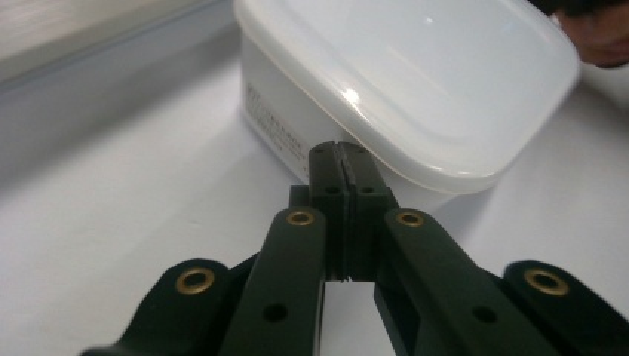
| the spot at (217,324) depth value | 2in |
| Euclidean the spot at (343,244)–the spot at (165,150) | 4in |
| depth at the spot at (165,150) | 6in |
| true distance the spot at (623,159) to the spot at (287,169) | 10in |
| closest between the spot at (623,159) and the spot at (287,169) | The spot at (287,169) |
